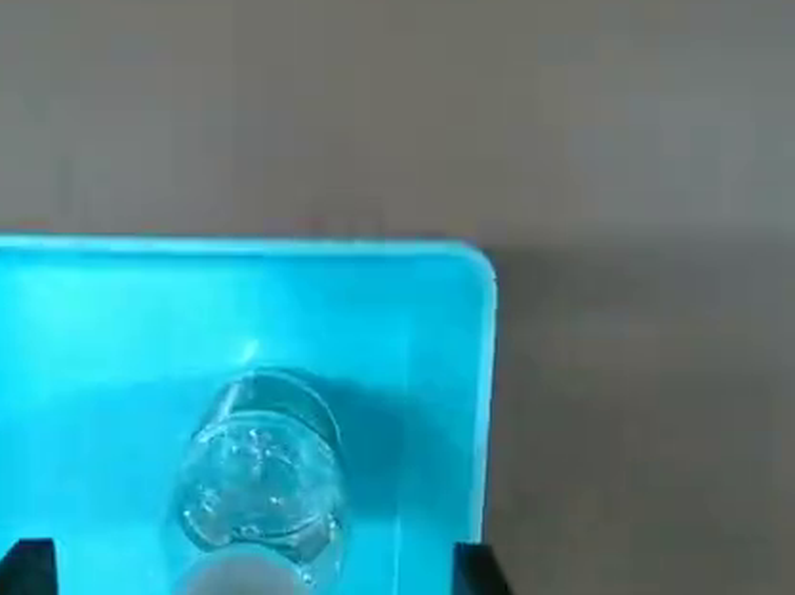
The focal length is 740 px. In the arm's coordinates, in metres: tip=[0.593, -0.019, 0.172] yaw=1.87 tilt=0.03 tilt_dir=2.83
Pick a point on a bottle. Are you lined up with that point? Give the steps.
Bottle: pixel (256, 491)
Going straight down, the gripper lands at: (257, 558)
Error right in the image ≈ -0.003 m
Error up in the image ≈ -0.002 m
Image right, in the arm's axes = (cos(yaw), sin(yaw)) = (cos(1.87), sin(1.87)) = (-0.295, 0.956)
Image up, in the arm's axes = (-sin(yaw), cos(yaw)) = (-0.956, -0.295)
Move = error right * image right + error up * image up = -0.003 * (-0.295, 0.956) + (-0.002) * (-0.956, -0.295) = (0.003, -0.002) m
Target = tip + move = (0.593, -0.019) + (0.003, -0.002) = (0.596, -0.021) m
Distance to move = sqrt(0.003^2 + (-0.002)^2) = 0.004 m
Lined up (within 0.02 m)? 0.004 < 0.02, so yes
